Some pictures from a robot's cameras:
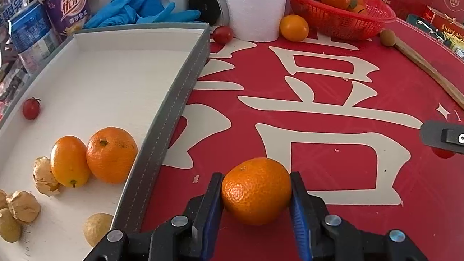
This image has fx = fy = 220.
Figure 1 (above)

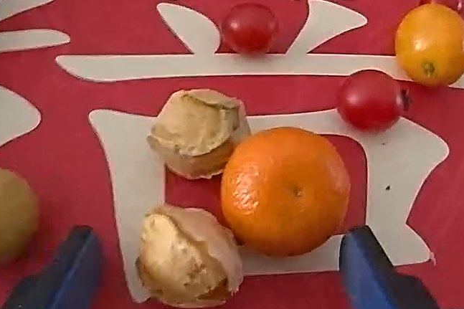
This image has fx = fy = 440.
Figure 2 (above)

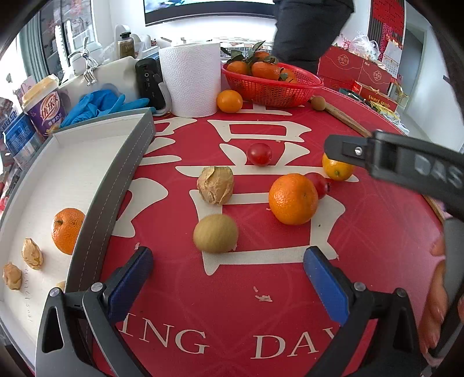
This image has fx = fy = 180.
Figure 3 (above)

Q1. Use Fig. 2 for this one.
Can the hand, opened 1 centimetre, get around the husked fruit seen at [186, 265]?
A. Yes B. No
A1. B

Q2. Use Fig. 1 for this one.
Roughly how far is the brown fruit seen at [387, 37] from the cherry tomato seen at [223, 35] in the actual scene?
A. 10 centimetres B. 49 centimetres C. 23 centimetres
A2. C

